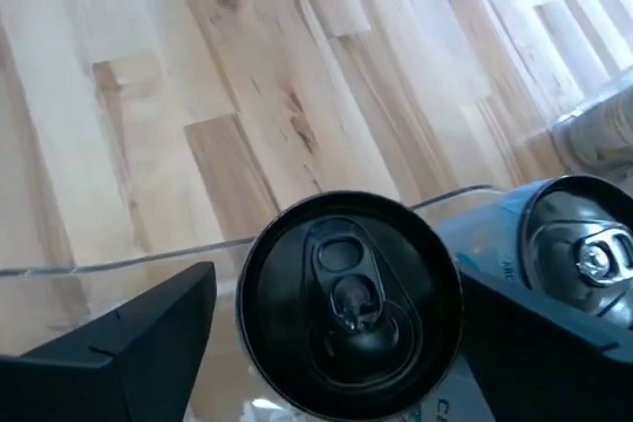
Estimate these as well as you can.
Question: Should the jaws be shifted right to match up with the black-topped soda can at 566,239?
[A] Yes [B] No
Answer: A

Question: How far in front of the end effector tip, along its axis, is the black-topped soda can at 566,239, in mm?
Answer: 6 mm.

